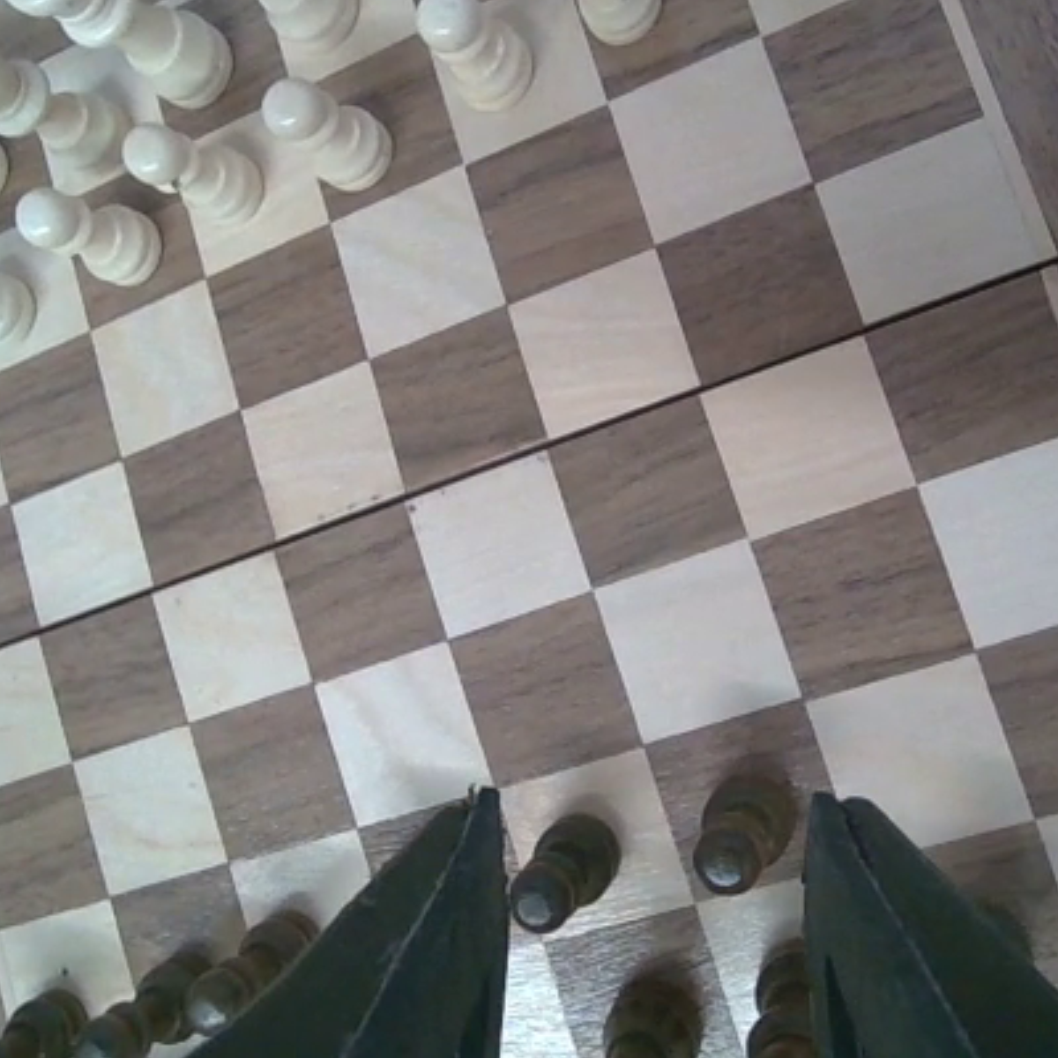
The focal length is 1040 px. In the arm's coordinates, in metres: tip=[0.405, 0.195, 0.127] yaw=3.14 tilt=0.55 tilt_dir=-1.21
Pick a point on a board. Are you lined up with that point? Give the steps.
Board: at (665, 466)
Going straight down, the gripper lands at: (762, 710)
Offset right in the picture: about -0.017 m
Offset up in the picture: about 0.044 m
Picture right, in the arm's axes = (cos(yaw), sin(yaw)) = (cos(3.14), sin(3.14)) = (-1.000, 0.002)
Picture up, in the arm's axes = (-sin(yaw), cos(yaw)) = (-0.002, -1.000)
Move = offset right * picture right + offset up * picture up = -0.017 * (-1.000, 0.002) + 0.044 * (-0.002, -1.000) = (0.017, -0.044) m
Goal = tip + move = (0.405, 0.195) + (0.017, -0.044) = (0.422, 0.151) m
Distance to move = sqrt(0.017^2 + (-0.044)^2) = 0.047 m
Lined up (within 0.02 m)? 0.047 >= 0.02, so no
